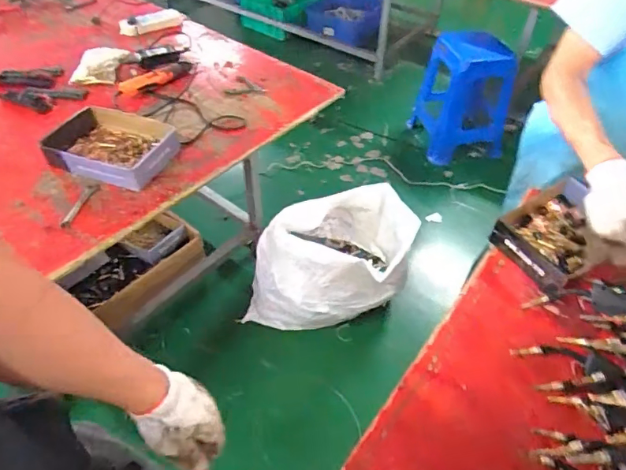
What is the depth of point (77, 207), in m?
0.97
